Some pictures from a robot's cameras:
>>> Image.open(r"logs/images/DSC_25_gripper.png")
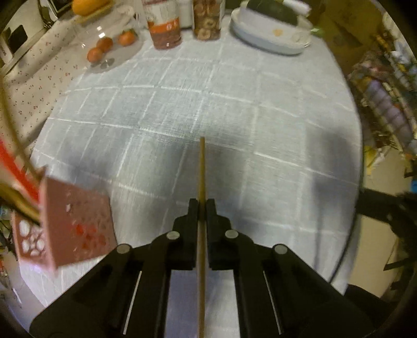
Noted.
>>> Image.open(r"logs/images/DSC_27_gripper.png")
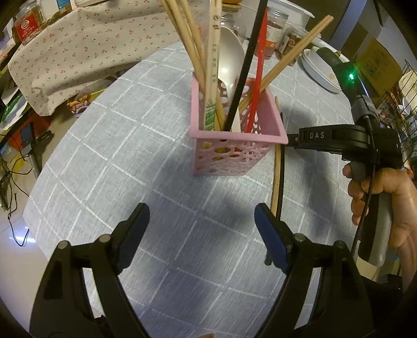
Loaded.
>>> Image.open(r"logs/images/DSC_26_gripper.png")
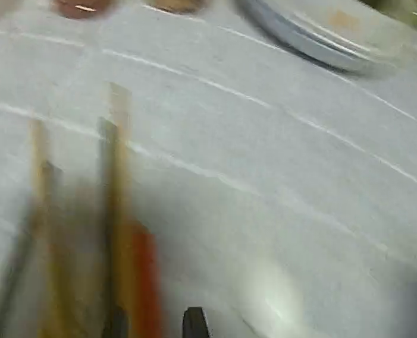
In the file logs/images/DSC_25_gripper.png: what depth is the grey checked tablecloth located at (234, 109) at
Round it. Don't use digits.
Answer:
nineteen centimetres
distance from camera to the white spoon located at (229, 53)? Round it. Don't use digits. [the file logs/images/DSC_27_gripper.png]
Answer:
eleven centimetres
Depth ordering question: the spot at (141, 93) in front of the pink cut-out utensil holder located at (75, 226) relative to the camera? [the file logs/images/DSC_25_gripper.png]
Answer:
no
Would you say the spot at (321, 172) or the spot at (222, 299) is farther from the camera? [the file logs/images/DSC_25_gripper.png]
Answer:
the spot at (321, 172)
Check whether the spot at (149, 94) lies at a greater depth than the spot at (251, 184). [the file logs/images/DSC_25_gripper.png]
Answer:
yes
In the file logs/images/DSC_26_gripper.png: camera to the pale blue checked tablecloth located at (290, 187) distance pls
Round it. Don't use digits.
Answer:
twenty-two centimetres
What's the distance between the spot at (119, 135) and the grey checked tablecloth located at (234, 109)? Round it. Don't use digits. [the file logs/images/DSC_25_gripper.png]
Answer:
fifteen centimetres
